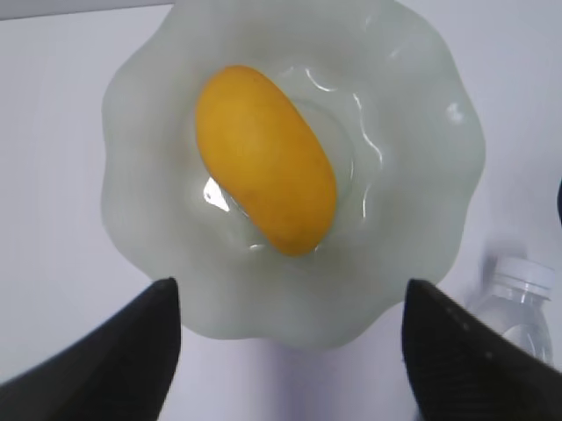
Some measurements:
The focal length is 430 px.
The distance separating the mango from the fingertips is 13 centimetres.
